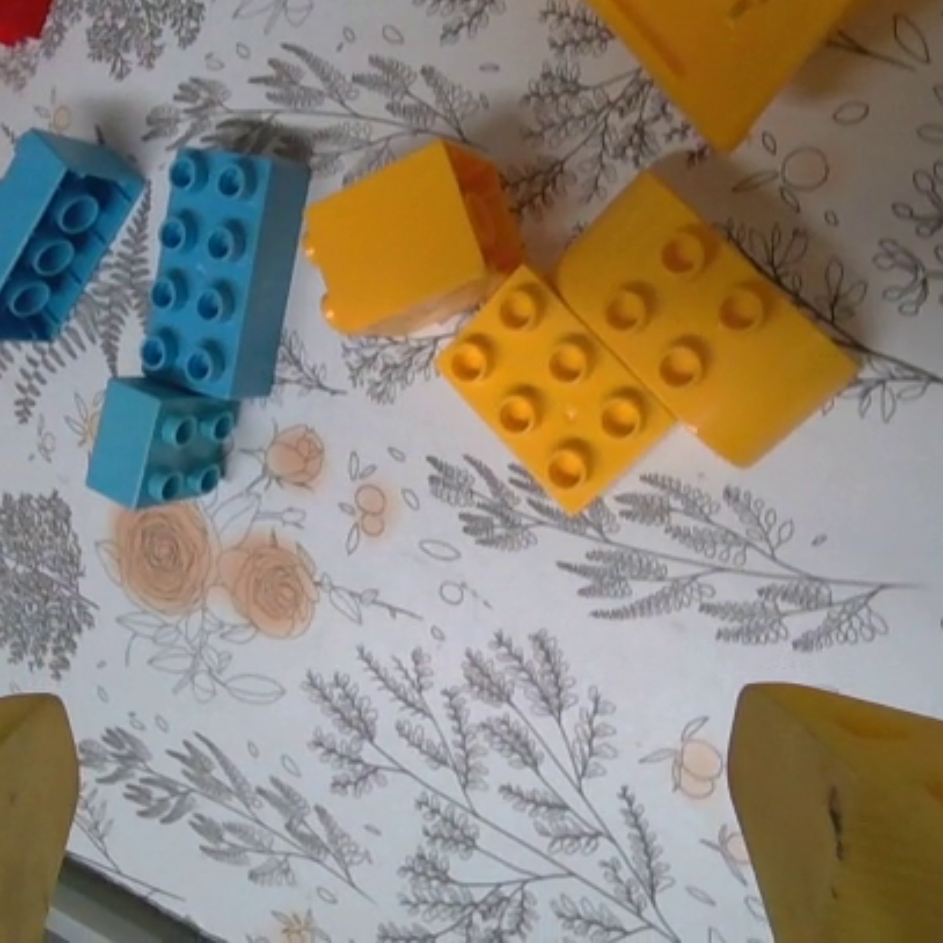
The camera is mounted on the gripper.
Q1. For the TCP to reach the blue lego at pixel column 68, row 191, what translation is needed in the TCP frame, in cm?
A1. left: 9.3 / up: 1.3 / forward: 19.0

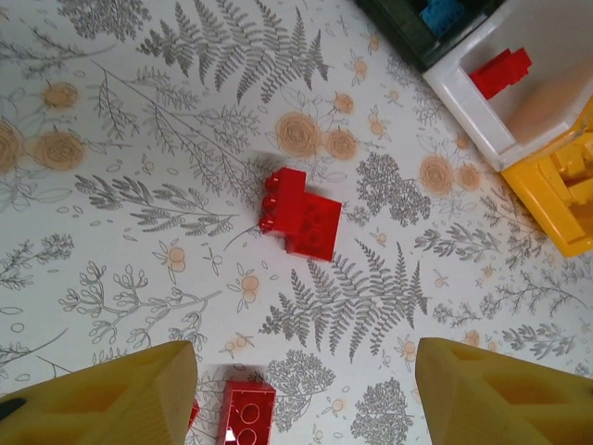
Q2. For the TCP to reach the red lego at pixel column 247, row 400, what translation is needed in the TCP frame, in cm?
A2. left: 3.7 / down: 14.3 / forward: 9.7

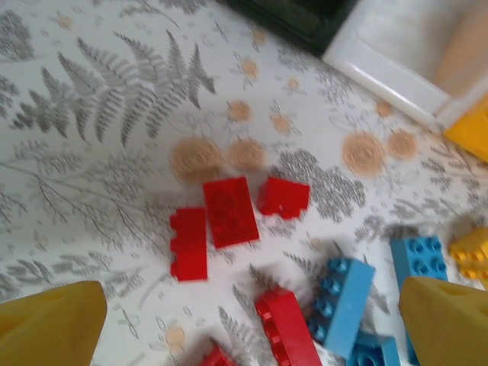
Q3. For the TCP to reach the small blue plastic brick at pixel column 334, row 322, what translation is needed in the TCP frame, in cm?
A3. right: 5.7 / down: 9.7 / forward: 6.8

